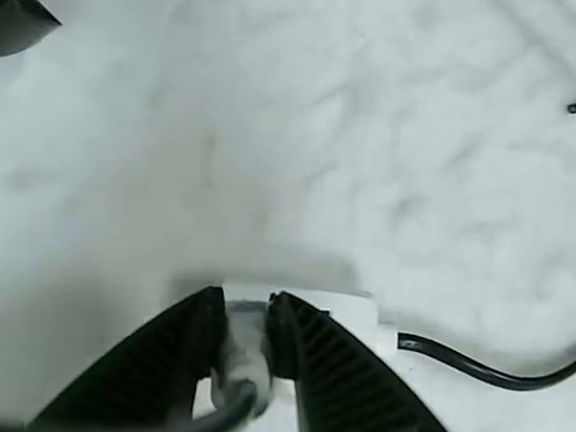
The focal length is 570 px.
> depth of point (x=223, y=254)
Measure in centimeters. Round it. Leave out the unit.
19
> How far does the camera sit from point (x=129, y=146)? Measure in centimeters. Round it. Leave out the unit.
20
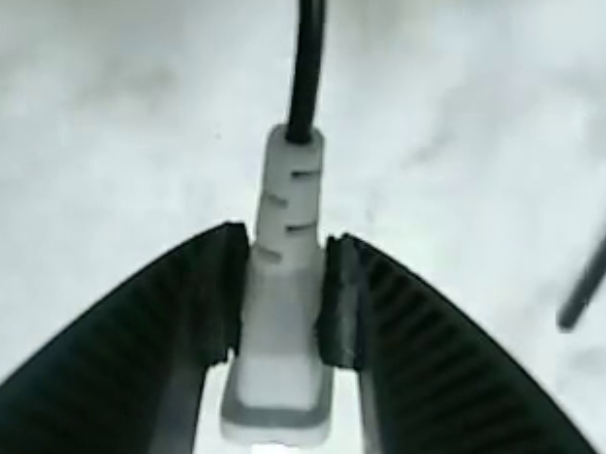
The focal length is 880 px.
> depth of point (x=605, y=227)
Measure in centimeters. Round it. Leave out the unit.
17
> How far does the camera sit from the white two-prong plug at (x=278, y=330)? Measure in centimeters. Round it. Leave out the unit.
13
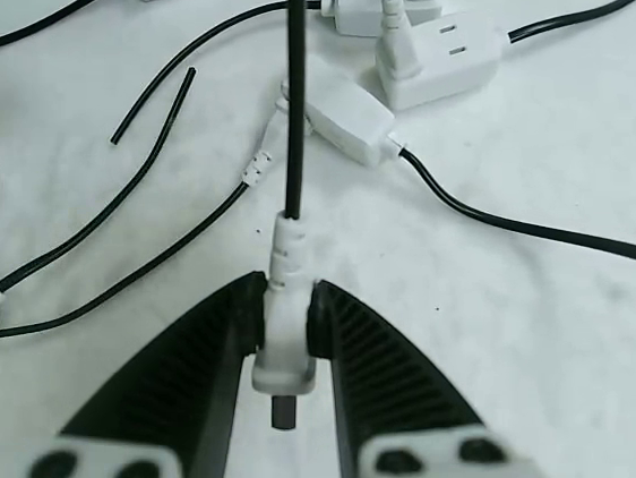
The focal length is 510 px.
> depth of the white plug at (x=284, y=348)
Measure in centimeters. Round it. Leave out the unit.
13
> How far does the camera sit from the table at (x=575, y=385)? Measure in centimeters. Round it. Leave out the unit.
19
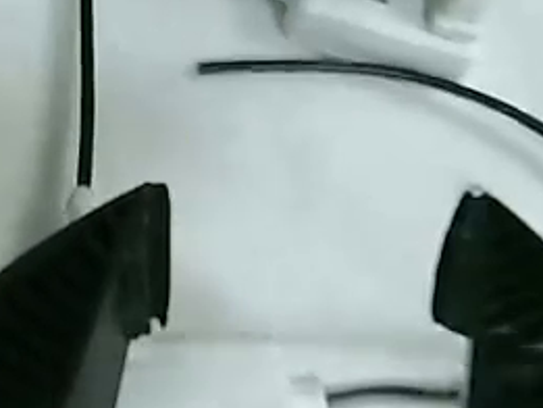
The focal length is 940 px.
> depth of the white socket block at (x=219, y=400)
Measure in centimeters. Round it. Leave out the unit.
21
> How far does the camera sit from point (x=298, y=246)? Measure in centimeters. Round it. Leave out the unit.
23
